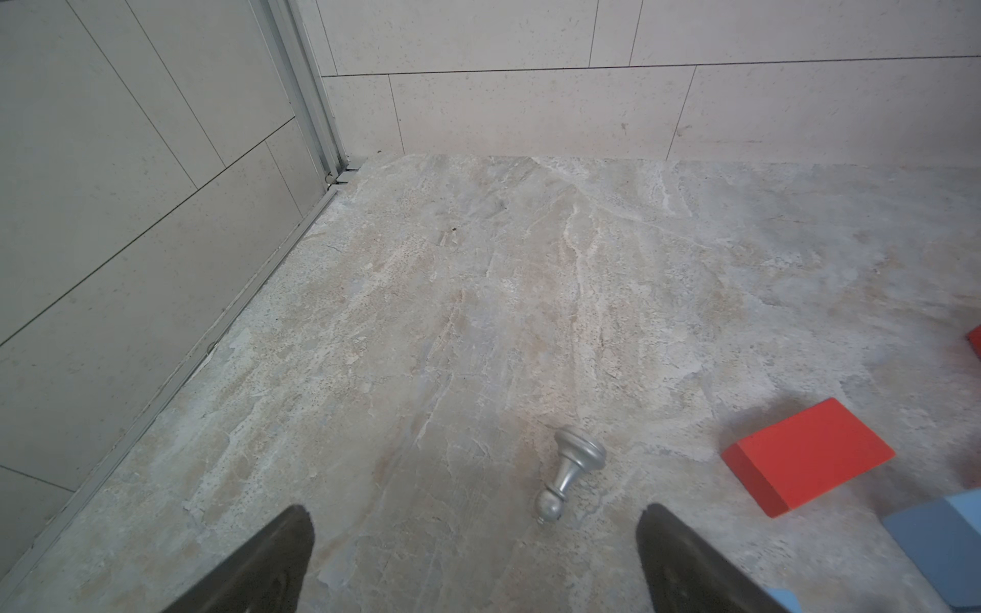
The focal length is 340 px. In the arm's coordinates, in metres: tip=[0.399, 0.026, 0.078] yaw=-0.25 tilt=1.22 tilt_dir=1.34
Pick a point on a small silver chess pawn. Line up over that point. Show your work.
Small silver chess pawn: pixel (580, 452)
Spot straight below the gripper: (488, 564)
Offset right in the image ≈ 0.041 m
Offset up in the image ≈ 0.033 m
Image right, in the arm's axes = (cos(yaw), sin(yaw)) = (cos(-0.25), sin(-0.25)) = (0.969, -0.247)
Image up, in the arm's axes = (-sin(yaw), cos(yaw)) = (0.247, 0.969)
Move = offset right × image right + offset up × image up = 0.041 × (0.969, -0.247) + 0.033 × (0.247, 0.969) = (0.048, 0.022) m
New position = tip + move = (0.399, 0.026) + (0.048, 0.022) = (0.447, 0.048) m
Distance to move = √(0.048² + 0.022²) = 0.053 m
Lined up already (within 0.02 m)? 0.053 ≥ 0.02, so no
